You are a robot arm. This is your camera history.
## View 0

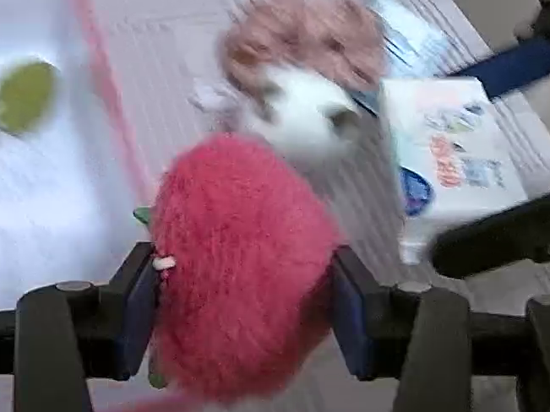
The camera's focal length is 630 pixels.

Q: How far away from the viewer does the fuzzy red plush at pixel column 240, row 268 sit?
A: About 5.2 inches.
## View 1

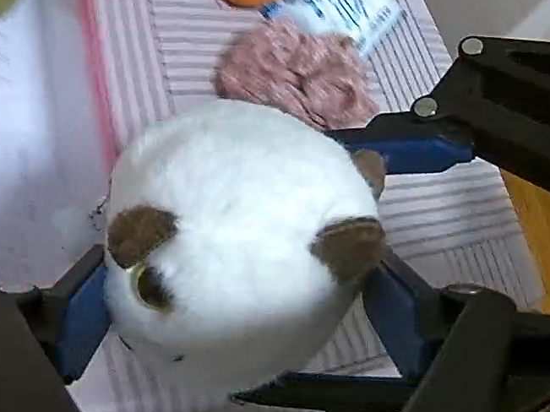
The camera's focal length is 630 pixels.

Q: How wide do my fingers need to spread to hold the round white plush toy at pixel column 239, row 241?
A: About 2.3 inches.
